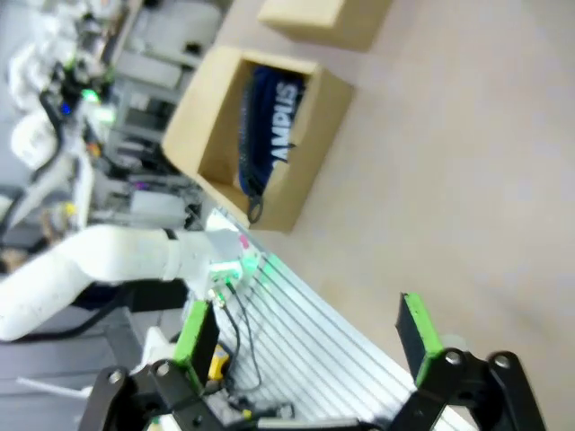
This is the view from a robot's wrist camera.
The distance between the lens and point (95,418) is 7.0 cm.
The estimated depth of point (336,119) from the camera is 45.4 cm.
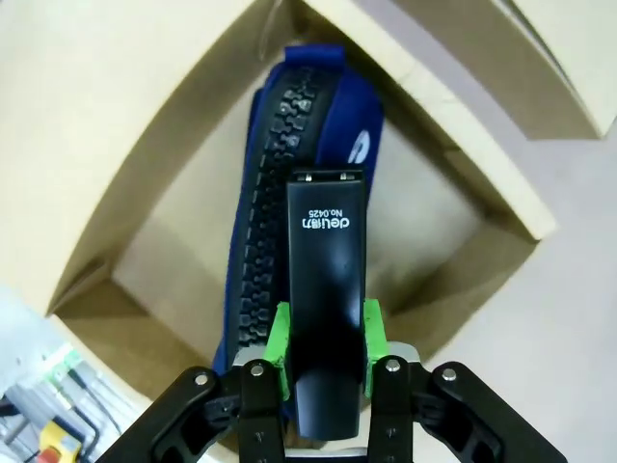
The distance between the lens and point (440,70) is 21.7 cm.
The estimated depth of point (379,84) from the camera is 17.6 cm.
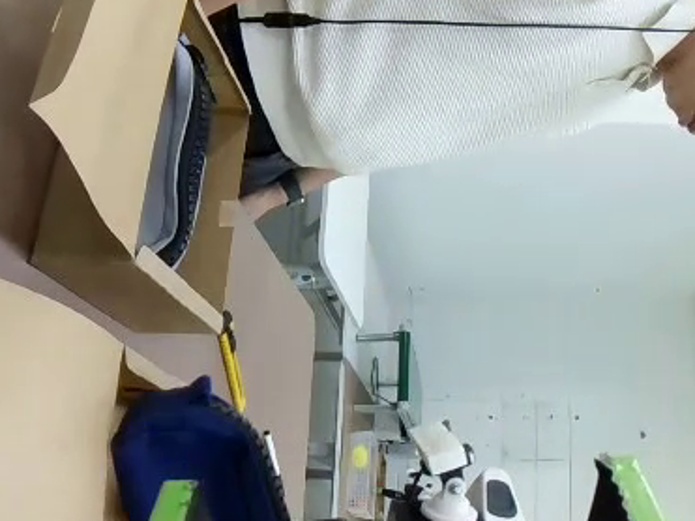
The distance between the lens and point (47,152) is 46.5 cm.
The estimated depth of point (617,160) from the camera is 343.1 cm.
